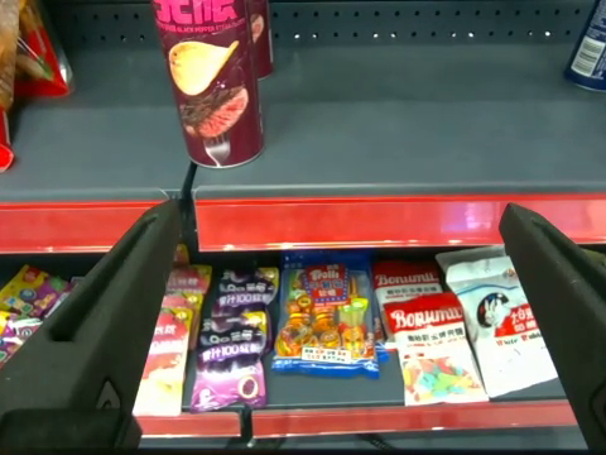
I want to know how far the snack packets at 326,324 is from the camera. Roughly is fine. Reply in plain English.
In this image, the depth of the snack packets at 326,324 is roughly 67cm.
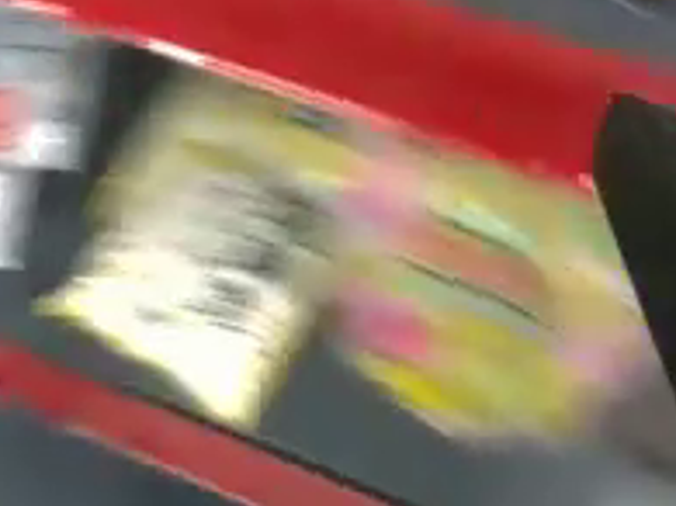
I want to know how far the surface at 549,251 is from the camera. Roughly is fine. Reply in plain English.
In this image, the depth of the surface at 549,251 is roughly 58cm.
